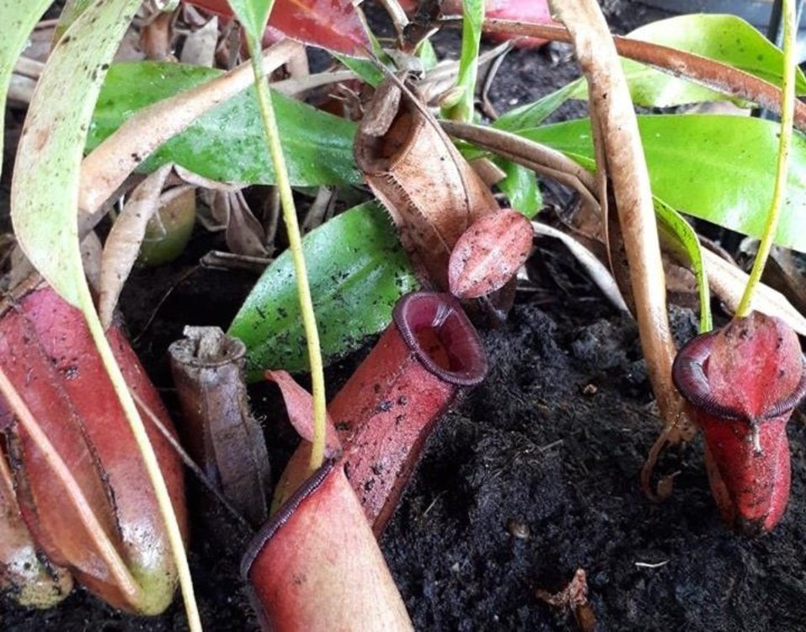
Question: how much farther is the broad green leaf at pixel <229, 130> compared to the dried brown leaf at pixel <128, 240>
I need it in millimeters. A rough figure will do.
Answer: 63 mm

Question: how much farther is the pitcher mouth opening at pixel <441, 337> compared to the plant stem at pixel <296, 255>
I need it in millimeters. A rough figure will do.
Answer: 96 mm

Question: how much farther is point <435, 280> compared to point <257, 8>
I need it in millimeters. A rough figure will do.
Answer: 137 mm

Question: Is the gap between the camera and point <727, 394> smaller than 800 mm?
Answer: Yep

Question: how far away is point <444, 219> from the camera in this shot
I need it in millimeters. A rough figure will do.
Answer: 437 mm

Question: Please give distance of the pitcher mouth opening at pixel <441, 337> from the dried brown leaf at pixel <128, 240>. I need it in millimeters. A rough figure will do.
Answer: 98 mm

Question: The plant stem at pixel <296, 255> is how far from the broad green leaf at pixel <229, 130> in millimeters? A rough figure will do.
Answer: 155 mm

